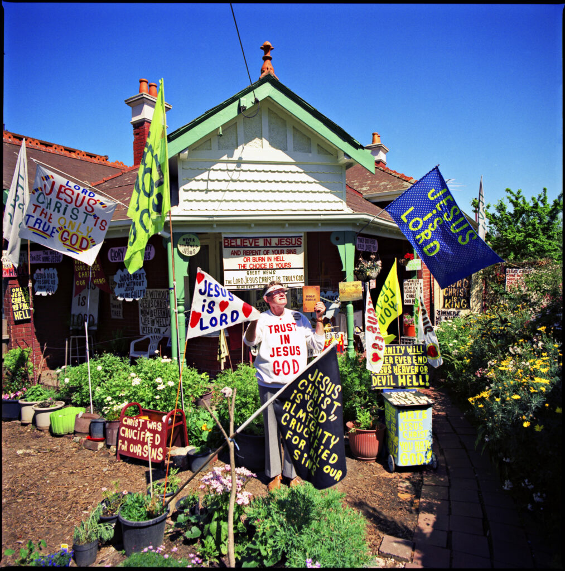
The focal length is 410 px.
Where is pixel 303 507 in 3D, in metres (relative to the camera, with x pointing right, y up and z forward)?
(0.17, -1.80, 3.29)

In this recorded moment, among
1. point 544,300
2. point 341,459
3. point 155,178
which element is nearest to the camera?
point 341,459

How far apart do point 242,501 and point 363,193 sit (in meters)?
9.26

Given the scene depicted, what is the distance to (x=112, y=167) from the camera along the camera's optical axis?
1365 centimetres

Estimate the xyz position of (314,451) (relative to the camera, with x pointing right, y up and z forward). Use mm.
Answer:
(251, -1314, 3197)

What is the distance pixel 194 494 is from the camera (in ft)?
12.7

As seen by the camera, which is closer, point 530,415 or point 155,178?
point 530,415

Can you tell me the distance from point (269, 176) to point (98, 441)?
4986 millimetres

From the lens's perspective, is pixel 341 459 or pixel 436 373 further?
pixel 436 373

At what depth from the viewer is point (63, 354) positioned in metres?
9.41

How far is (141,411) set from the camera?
17.5ft

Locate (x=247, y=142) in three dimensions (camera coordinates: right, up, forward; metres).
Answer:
(-0.61, 2.48, 7.03)

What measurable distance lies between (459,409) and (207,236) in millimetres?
5686

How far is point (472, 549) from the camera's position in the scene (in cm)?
322

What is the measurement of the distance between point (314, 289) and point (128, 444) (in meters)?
3.77

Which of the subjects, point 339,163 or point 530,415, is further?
point 339,163

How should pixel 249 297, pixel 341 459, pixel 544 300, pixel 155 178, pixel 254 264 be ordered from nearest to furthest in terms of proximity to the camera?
pixel 341 459 < pixel 155 178 < pixel 544 300 < pixel 254 264 < pixel 249 297

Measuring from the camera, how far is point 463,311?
12.1 m

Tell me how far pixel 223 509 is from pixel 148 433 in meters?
1.90

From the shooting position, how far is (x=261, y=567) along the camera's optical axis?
3.09 m

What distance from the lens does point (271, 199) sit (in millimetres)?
7188

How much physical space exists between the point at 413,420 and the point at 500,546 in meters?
1.50

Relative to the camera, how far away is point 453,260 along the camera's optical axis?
4.82m
